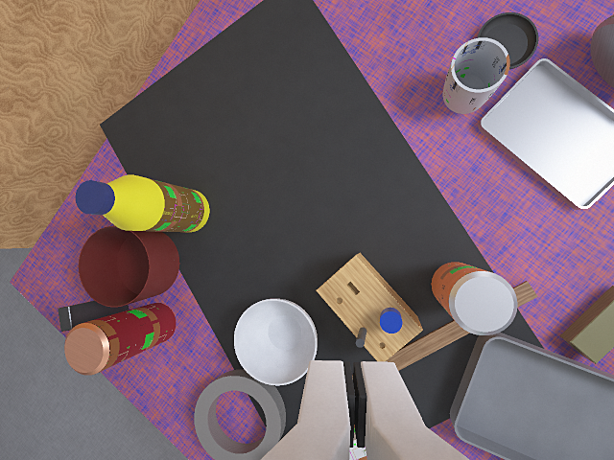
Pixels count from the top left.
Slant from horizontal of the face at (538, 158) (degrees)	0
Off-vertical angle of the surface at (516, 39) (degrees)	90
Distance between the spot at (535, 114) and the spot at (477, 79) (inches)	3
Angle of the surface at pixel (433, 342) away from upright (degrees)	90
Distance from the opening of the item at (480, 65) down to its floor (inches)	3
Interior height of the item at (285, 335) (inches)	2
